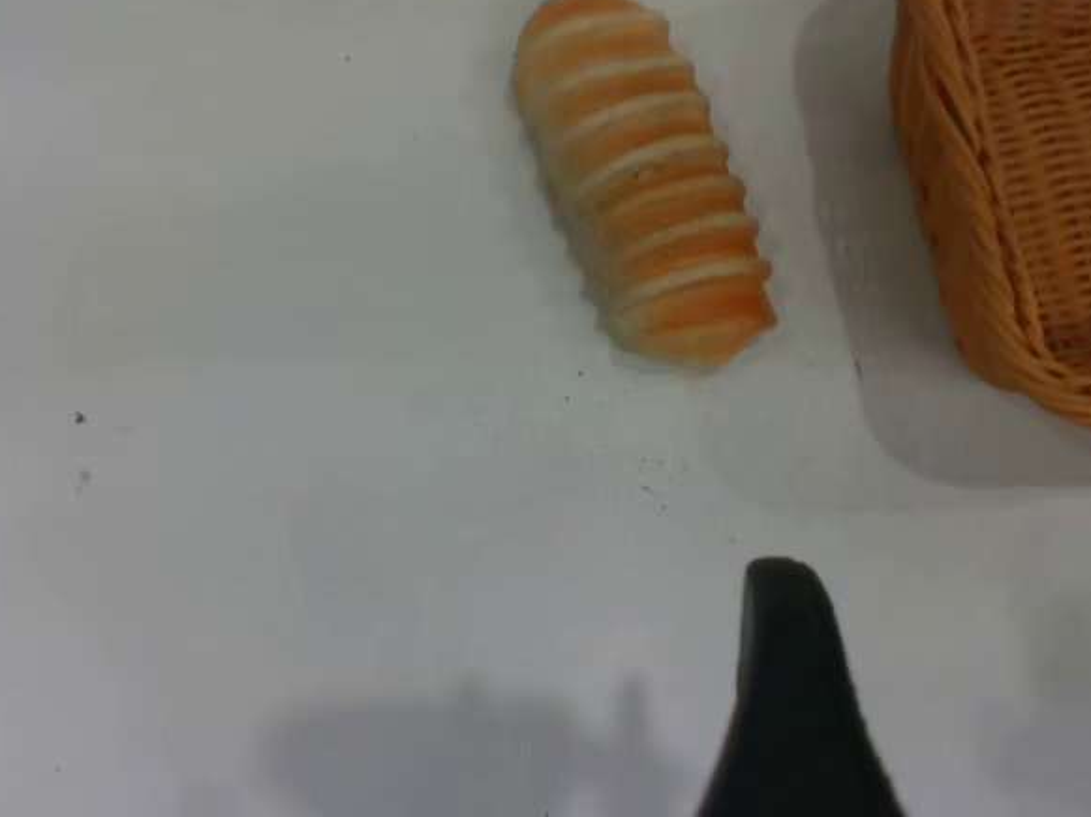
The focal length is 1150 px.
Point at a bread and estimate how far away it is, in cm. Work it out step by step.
Position in the image: (641, 200)
Edge pixels: (557, 213), (723, 144)
Span in pixels = √((723 − 557)² + (213 − 144)²) = 180 px
Real span ≈ 6.4 cm
Distance from the camera = focal length × real span / span in pixels = 1150 × 6.4 / 180 = 40.9 cm
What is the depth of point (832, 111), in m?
0.452
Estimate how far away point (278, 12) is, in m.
0.438
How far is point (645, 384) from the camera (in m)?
0.412
